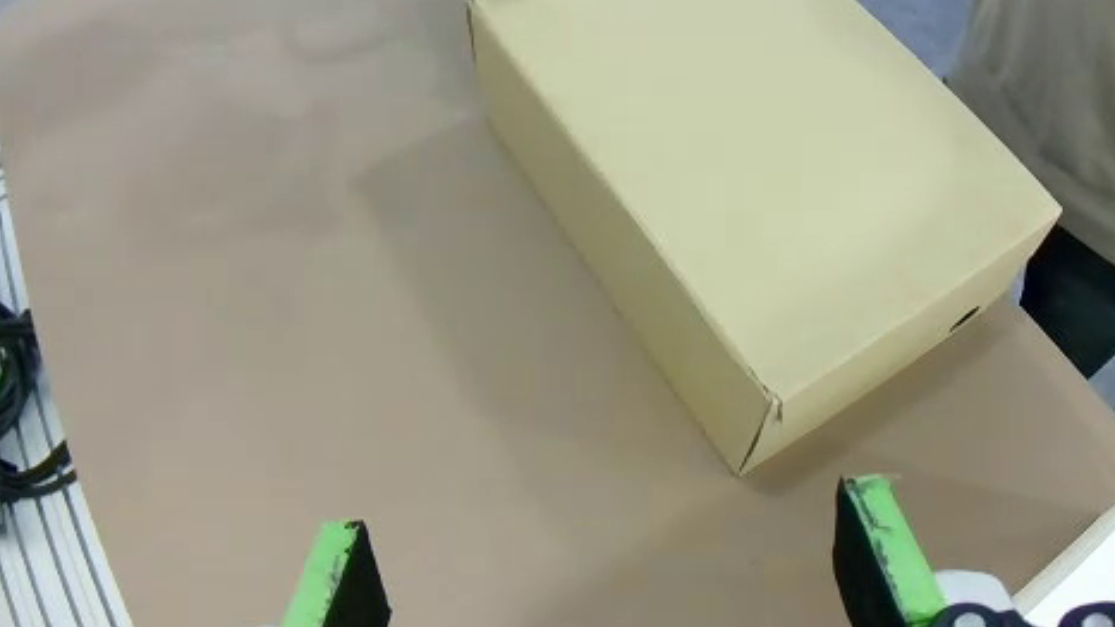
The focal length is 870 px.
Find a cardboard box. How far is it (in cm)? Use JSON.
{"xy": [793, 211], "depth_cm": 41.9}
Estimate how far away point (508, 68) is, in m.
0.51
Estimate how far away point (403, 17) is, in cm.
70.9
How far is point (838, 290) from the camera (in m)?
0.39
